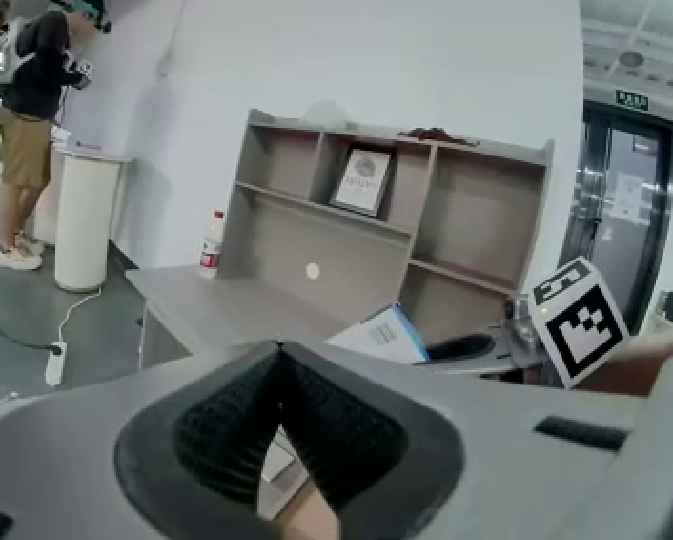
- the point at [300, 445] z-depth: 0.106 m
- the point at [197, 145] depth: 1.148 m
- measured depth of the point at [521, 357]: 0.229 m
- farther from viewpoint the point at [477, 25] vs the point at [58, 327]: the point at [58, 327]
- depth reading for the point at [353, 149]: 0.828 m
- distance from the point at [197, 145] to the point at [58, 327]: 1.028 m
